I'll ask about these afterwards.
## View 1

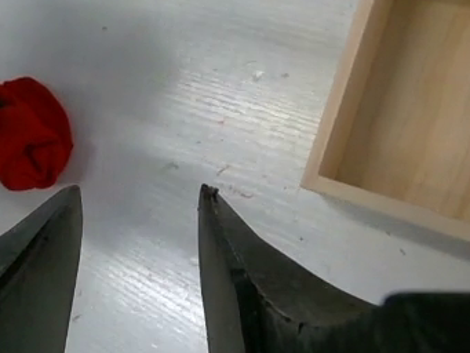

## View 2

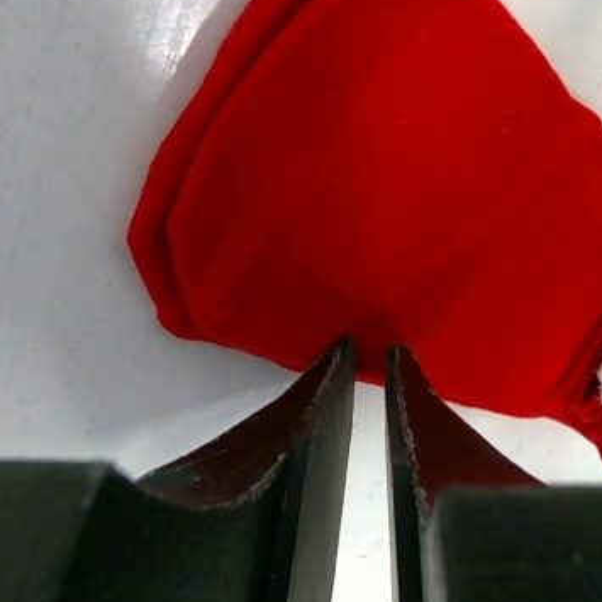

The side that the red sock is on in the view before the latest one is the left.
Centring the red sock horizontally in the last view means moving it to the left.
